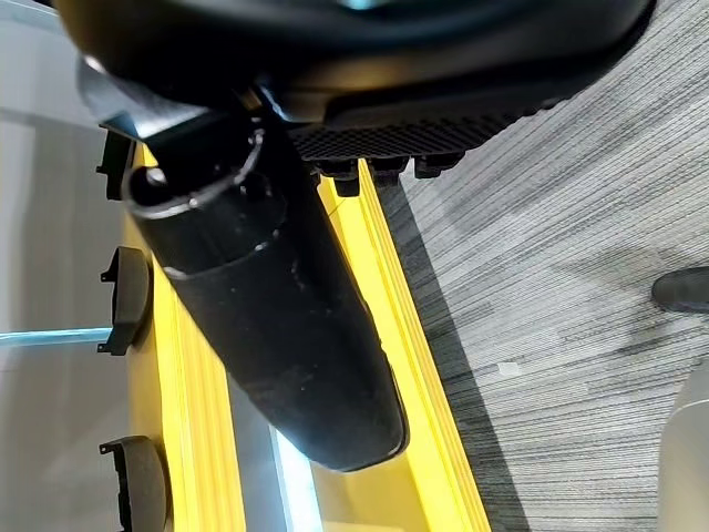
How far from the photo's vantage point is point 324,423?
0.080 m

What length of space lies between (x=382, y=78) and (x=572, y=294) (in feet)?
2.483

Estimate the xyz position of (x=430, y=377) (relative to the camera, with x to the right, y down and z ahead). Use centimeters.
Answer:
(15.0, 20.8, 66.8)

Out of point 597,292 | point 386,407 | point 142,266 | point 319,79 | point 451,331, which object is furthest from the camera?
point 451,331

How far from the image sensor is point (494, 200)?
0.799 meters

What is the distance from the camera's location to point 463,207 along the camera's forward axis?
2.825 feet

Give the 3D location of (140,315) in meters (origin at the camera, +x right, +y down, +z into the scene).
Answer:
(-0.337, 0.066, 0.523)

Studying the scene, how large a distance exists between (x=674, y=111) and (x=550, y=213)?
24.4 centimetres

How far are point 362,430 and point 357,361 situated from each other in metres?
0.023

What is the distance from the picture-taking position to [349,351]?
0.235ft

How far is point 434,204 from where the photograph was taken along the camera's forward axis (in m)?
0.932

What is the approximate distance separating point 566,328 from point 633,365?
0.387 ft

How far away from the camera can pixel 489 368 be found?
78.9 cm

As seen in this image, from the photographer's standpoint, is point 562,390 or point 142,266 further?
point 562,390

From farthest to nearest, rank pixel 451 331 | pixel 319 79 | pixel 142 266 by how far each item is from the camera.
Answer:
pixel 451 331 > pixel 142 266 > pixel 319 79

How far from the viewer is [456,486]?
58.6 cm

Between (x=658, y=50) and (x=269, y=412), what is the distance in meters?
0.860

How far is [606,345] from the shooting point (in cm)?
62.2

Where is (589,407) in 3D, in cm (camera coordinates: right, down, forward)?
(44.7, 25.6, 63.8)

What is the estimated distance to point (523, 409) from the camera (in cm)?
72.8

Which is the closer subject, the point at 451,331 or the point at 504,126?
the point at 504,126

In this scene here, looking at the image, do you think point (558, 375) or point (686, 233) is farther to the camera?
point (558, 375)

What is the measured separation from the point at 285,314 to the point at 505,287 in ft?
2.607
